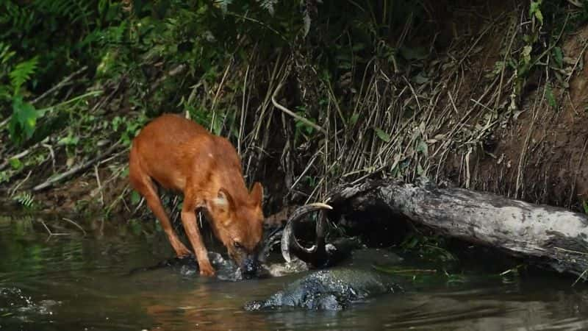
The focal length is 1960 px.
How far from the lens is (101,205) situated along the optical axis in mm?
22031

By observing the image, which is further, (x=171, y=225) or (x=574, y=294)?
(x=171, y=225)

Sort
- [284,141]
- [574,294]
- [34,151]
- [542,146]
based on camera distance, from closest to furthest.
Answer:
[574,294]
[542,146]
[284,141]
[34,151]

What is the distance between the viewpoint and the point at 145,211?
21.1 m

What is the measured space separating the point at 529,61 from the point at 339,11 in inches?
109

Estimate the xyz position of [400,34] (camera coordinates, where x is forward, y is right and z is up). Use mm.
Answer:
(18312, 994, 1228)

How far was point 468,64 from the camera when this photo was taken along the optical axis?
57.5ft

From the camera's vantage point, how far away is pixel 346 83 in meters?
18.4

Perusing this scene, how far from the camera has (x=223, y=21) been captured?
1805 cm

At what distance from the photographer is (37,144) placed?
24.5 meters

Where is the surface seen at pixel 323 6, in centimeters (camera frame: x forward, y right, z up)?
(1828, 27, 148)

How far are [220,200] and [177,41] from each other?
4512 millimetres

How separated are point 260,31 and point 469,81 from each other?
6.78 feet

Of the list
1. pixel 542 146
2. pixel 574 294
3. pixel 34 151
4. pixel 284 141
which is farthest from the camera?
pixel 34 151

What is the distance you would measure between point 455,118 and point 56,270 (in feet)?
12.1

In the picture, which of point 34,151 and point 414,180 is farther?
point 34,151

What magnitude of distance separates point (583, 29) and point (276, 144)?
401 cm

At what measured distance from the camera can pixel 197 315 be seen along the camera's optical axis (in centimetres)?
1252

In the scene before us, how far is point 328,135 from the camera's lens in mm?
17937

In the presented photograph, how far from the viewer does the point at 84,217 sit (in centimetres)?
2192

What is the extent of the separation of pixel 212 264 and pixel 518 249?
3737 mm

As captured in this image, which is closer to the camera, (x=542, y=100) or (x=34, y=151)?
(x=542, y=100)

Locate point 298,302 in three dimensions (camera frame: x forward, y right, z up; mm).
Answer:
(12844, 27, -900)
